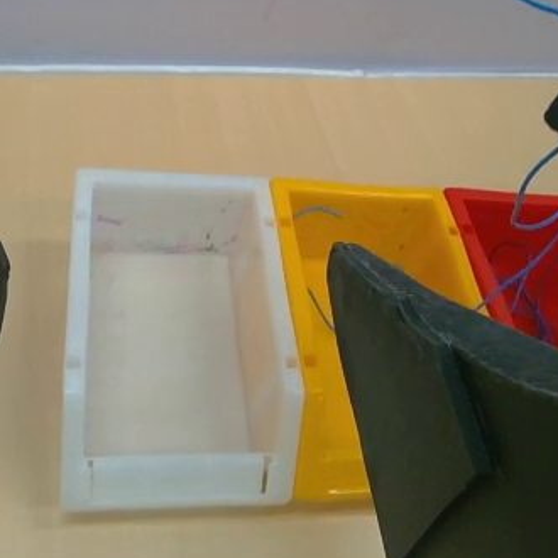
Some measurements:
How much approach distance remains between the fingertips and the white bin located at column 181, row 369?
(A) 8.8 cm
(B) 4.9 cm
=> A
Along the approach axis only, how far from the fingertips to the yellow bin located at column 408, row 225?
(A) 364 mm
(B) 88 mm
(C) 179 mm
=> C
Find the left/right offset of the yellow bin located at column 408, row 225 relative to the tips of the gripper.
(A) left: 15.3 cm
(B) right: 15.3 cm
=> B
